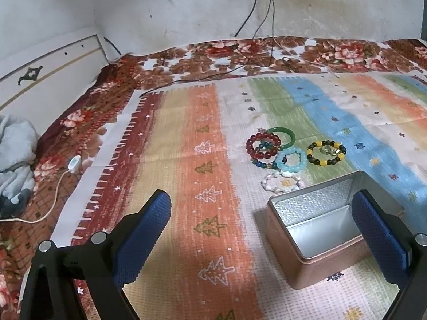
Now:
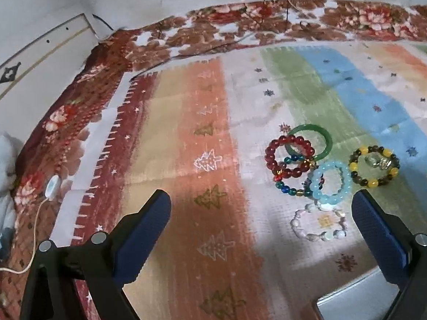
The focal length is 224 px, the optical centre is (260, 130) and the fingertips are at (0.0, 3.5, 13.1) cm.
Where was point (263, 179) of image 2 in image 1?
[244, 159]
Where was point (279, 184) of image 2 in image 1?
[254, 161]
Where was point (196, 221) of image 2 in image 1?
[195, 180]
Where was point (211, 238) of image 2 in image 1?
[205, 190]
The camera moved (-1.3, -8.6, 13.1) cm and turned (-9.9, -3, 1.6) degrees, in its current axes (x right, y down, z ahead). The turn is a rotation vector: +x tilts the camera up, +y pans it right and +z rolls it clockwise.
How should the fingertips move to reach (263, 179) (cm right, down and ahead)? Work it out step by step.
In image 1: (244, 159)
Lens distortion: small
Corrected for the turn = (244, 159) rotated by (9.9, 3, -1.6) degrees = (256, 120)
Parallax in y = 120 - 179 = -59 px
Pixels from centre = 120 - 130 = -10 px
Depth = (focal length * move down - pixels from centre * move ahead) / parallax = (224 * (-8.6) - (-10) * 13.1) / (-59) = (-1926.4 - (-131)) / (-59) = -1795.4 / (-59) = 30.4 cm
Right of the camera = (x - centre x) * depth / focal length = (263 - 260) * 30.4 / 224 = 0.4 cm
Down from the camera = (y - centre y) * depth / focal length = (179 - 130) * 30.4 / 224 = 6.6 cm
From the fingertips = (right, down, depth) - fingertips = (0.4, 6.6, 30.4) - (0.0, 3.5, 13.1) = (0.4, 3.1, 17.3) cm
Between the fingers? no
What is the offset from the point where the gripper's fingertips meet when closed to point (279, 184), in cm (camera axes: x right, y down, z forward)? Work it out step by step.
In image 1: (254, 161)
Lens distortion: small
Corrected for the turn = (254, 161) rotated by (9.9, 3, -1.6) degrees = (266, 122)
Parallax in y = 122 - 184 = -62 px
Pixels from centre = 122 - 130 = -8 px
Depth = (focal length * move down - pixels from centre * move ahead) / parallax = (224 * (-8.6) - (-8) * 13.1) / (-62) = (-1926.4 - (-104.8)) / (-62) = -1821.6 / (-62) = 29.4 cm
Right of the camera = (x - centre x) * depth / focal length = (279 - 260) * 29.4 / 224 = 2.5 cm
Down from the camera = (y - centre y) * depth / focal length = (184 - 130) * 29.4 / 224 = 7.1 cm
From the fingertips = (right, down, depth) - fingertips = (2.5, 7.1, 29.4) - (0.0, 3.5, 13.1) = (2.5, 3.6, 16.3) cm
Between the fingers? no
